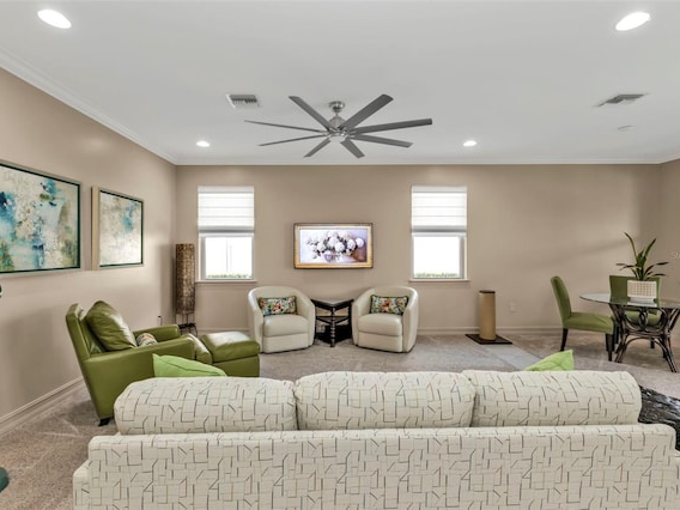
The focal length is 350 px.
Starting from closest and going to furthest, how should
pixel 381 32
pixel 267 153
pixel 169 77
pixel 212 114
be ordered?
pixel 381 32 → pixel 169 77 → pixel 212 114 → pixel 267 153

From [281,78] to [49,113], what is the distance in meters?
2.01

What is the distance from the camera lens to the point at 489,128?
162 inches

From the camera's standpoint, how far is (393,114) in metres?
3.58

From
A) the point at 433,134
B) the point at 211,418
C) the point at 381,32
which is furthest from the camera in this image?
the point at 433,134

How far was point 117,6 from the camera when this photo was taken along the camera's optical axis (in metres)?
1.98

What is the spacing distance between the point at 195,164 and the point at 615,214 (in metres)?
6.63

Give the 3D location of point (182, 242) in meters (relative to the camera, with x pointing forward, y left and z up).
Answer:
(5.43, 2.51, 0.20)

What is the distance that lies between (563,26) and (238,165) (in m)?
4.38

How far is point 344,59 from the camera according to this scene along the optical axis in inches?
101

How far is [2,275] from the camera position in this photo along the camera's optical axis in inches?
96.1

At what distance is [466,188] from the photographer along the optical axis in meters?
5.54

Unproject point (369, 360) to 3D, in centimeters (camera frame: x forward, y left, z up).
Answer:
(425, -35, -130)

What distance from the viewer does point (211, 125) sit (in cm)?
388

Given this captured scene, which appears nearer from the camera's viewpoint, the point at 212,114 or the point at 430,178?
the point at 212,114

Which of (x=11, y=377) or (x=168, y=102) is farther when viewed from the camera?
(x=168, y=102)

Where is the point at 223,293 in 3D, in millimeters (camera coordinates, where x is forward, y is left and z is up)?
(5414, 1849, -615)

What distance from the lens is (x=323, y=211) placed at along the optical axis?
548cm

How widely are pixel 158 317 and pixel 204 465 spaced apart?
4237 millimetres

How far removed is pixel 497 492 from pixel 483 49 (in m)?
2.64

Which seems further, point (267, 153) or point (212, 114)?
point (267, 153)

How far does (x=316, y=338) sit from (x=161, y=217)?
2.86 metres

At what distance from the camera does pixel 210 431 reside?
1197 millimetres
